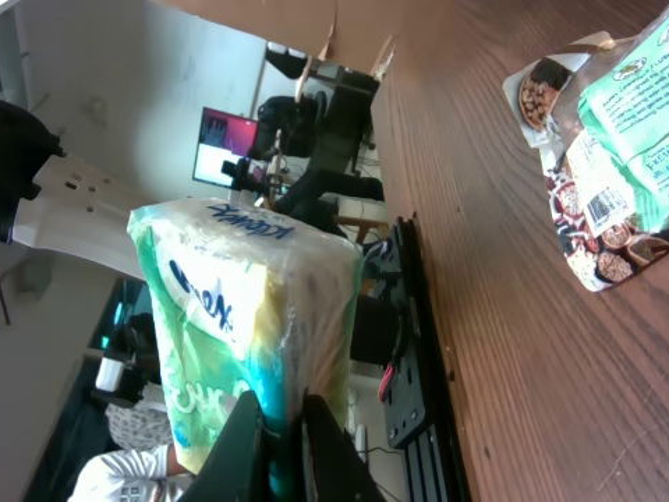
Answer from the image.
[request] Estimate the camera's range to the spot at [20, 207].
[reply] 290 mm
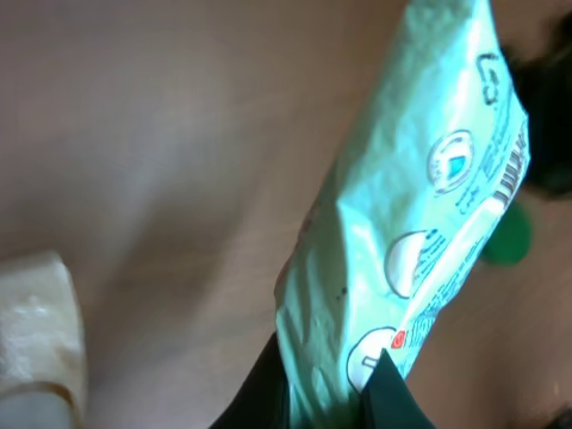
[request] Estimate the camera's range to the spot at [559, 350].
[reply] 517 mm
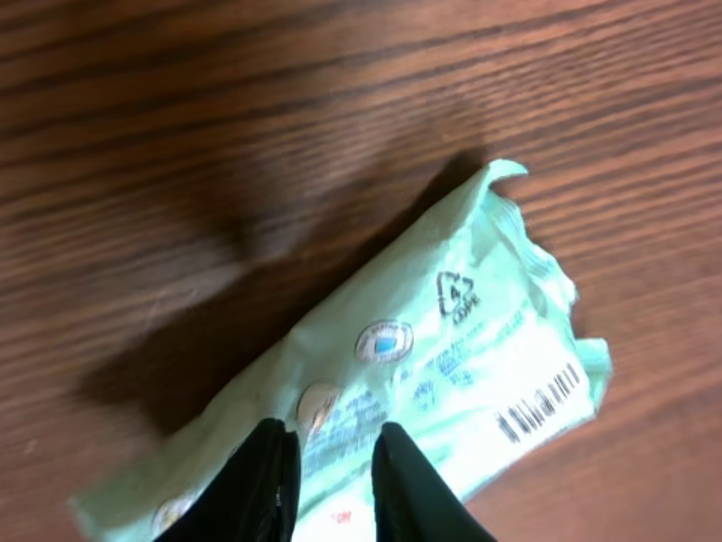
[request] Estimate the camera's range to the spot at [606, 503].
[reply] 194 mm
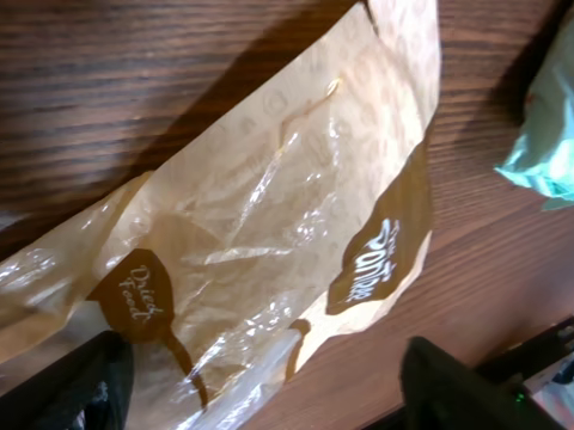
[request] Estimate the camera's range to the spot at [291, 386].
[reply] 213 mm
